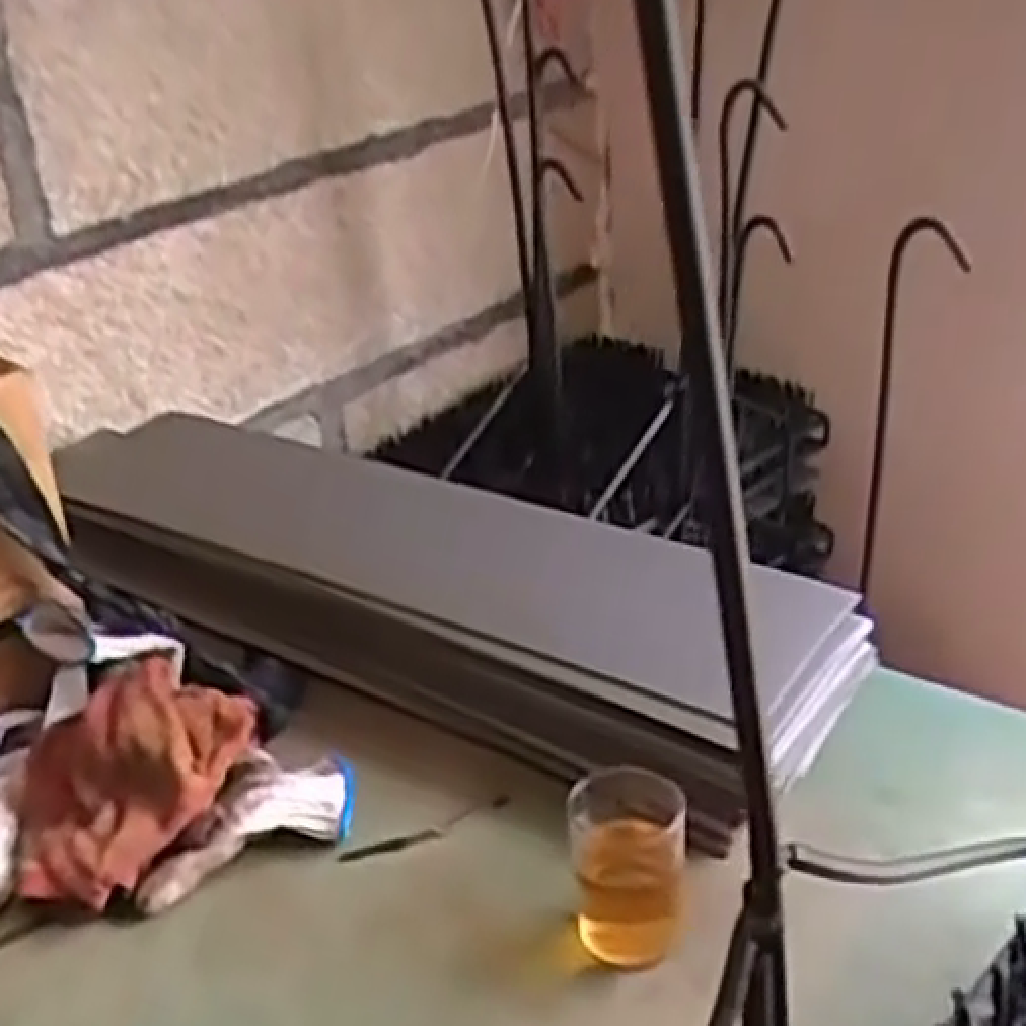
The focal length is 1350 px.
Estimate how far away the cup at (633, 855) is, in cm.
69.0
